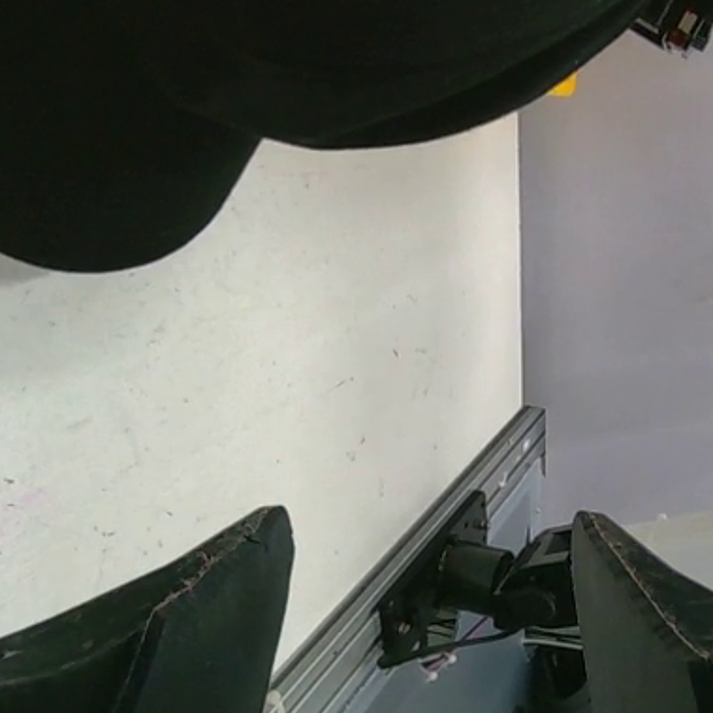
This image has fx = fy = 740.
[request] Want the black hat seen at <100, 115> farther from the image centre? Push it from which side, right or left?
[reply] right
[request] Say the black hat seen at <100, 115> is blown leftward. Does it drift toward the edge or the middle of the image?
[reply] the edge
